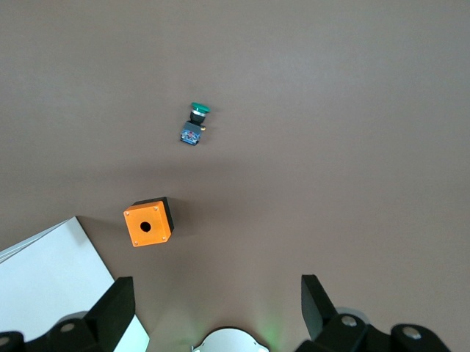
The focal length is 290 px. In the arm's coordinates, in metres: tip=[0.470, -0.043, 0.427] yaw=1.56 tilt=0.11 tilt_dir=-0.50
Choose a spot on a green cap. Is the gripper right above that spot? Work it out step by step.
Green cap: pixel (200, 108)
Where the gripper would land: (240, 160)
Error right in the image: about -0.075 m
Error up in the image: about 0.106 m
Image right, in the arm's axes = (cos(yaw), sin(yaw)) = (cos(1.56), sin(1.56)) = (0.011, 1.000)
Image up, in the arm's axes = (-sin(yaw), cos(yaw)) = (-1.000, 0.011)
Move = error right * image right + error up * image up = -0.075 * (0.011, 1.000) + 0.106 * (-1.000, 0.011) = (-0.107, -0.074) m
New position = tip + move = (0.470, -0.043) + (-0.107, -0.074) = (0.363, -0.117) m
Length of the move = sqrt((-0.107)^2 + (-0.074)^2) = 0.130 m
Lined up (within 0.02 m)? 0.130 >= 0.02, so no
